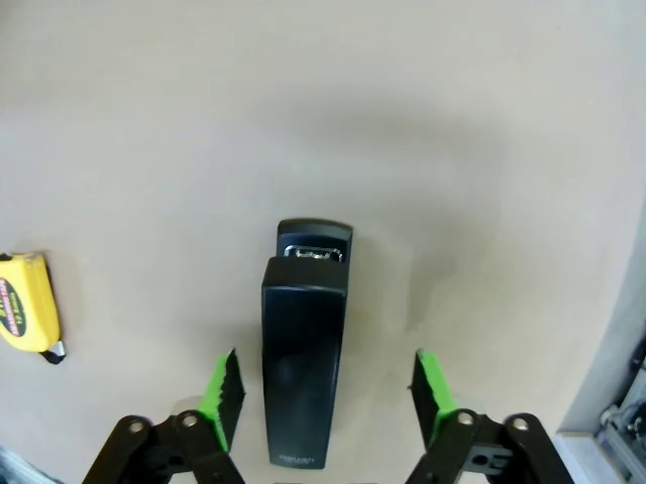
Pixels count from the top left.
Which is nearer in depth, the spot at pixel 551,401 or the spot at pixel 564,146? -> spot at pixel 564,146
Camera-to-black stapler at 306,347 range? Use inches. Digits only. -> 6.1
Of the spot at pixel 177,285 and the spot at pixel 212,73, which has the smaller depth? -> spot at pixel 212,73
